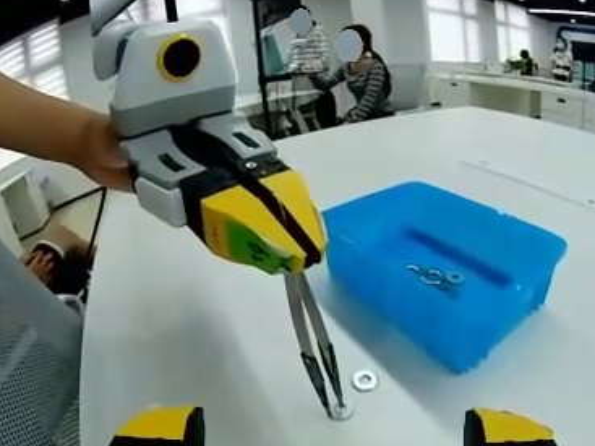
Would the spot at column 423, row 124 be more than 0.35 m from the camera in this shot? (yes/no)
Yes.
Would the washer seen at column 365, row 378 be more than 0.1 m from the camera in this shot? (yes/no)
Yes.
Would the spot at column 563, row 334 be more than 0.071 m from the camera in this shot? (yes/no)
Yes.
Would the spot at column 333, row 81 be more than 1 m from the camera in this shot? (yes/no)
Yes.
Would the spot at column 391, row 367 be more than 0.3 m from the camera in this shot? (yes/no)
No.
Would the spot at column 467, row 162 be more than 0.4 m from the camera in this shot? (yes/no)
Yes.
